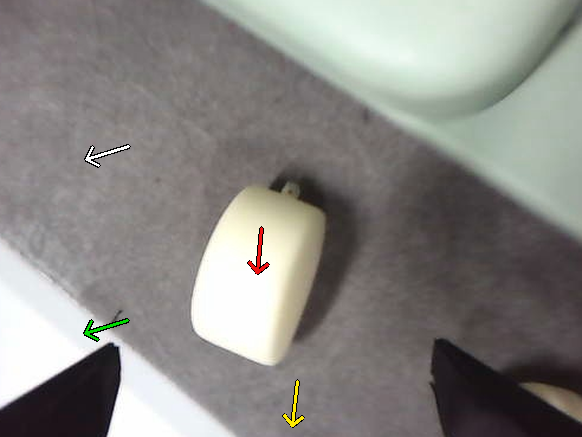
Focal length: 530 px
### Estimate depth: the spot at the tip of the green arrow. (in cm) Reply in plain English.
Depth: 24.8 cm.

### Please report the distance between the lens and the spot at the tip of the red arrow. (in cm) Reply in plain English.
Its depth is about 18.0 cm.

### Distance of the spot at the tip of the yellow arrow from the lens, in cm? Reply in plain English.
It's 22.1 cm away.

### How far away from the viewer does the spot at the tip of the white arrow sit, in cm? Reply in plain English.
Its depth is about 24.4 cm.

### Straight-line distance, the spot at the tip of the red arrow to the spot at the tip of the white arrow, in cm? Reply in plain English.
I'd say 11.4 cm.

